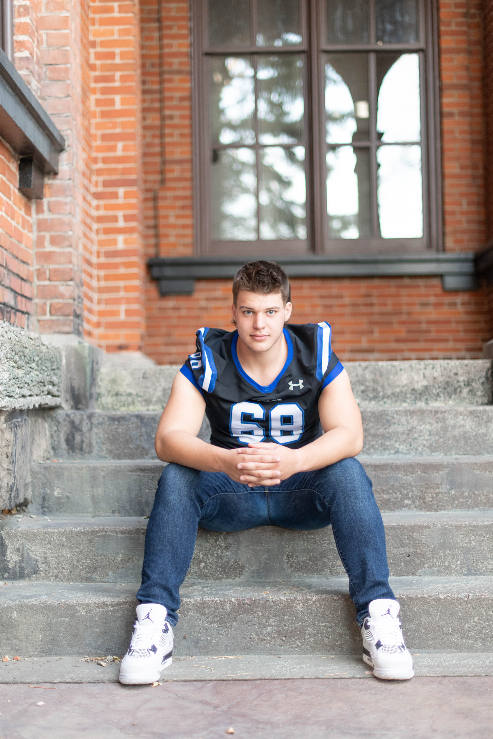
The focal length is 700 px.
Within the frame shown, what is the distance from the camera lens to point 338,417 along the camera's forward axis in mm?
2328

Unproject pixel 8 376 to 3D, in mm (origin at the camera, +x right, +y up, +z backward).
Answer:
(-878, -27, -2593)

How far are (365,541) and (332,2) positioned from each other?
4.76 meters

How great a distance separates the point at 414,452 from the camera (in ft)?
10.0

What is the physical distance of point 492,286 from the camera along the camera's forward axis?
5.17 metres

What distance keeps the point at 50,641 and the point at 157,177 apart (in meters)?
3.99

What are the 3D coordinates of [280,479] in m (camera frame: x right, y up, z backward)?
(0.11, -0.34, -2.16)

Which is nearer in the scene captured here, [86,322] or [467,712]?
[467,712]

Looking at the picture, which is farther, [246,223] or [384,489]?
[246,223]

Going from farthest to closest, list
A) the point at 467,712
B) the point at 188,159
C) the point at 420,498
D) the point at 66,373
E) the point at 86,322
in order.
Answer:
the point at 188,159 → the point at 86,322 → the point at 66,373 → the point at 420,498 → the point at 467,712

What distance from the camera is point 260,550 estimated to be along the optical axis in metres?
2.44

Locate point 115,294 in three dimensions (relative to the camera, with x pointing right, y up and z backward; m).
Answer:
(-0.78, 0.45, -4.18)

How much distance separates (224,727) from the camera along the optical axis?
171 cm

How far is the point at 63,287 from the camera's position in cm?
343

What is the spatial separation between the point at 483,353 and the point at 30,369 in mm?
2369

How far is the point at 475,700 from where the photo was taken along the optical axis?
182cm

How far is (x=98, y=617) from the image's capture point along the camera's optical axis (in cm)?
221

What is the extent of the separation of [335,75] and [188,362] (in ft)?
12.8

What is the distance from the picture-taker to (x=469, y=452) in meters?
3.03

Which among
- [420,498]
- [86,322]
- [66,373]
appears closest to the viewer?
[420,498]

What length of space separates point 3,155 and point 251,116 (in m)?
3.01

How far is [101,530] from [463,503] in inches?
53.9

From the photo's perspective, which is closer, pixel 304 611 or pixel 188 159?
pixel 304 611
